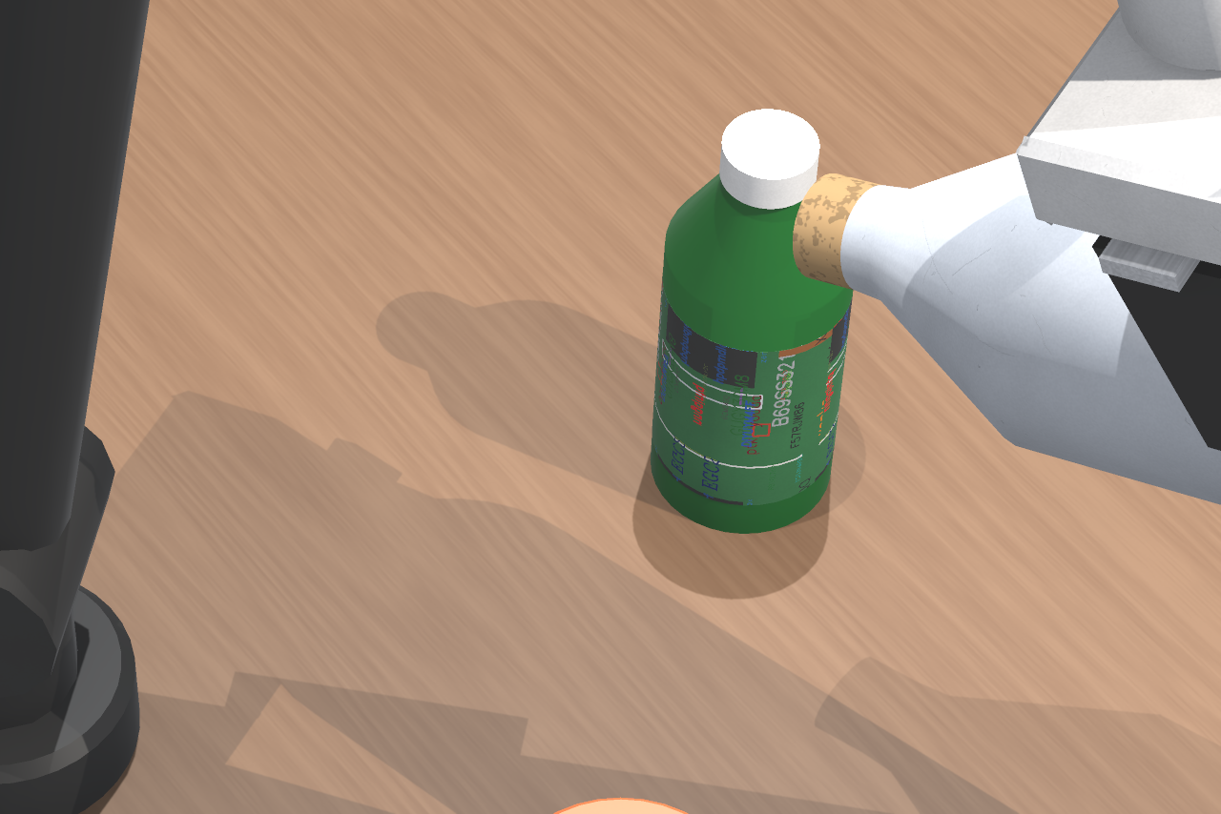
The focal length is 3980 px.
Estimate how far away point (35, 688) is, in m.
1.20
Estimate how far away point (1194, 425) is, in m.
1.00
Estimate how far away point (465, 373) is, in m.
1.35
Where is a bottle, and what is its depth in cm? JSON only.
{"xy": [747, 340], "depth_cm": 123.9}
